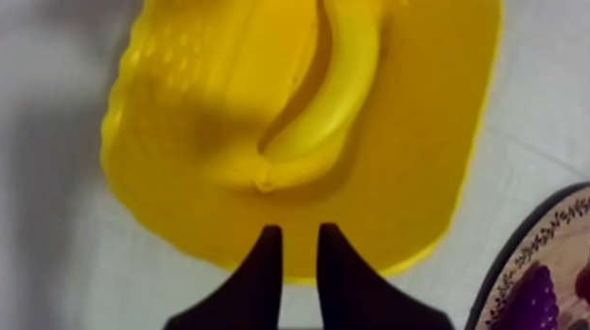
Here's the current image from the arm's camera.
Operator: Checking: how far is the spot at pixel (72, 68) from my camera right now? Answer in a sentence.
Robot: I'd estimate 10.8 inches.
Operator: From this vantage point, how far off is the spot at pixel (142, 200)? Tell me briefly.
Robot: Close to 7.7 inches.
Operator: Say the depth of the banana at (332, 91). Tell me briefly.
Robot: Roughly 11.2 inches.
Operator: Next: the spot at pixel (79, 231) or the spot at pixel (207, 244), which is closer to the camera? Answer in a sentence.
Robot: Pretty sure it's the spot at pixel (207, 244).
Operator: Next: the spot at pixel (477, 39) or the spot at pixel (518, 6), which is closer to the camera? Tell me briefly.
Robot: The spot at pixel (477, 39), it seems.
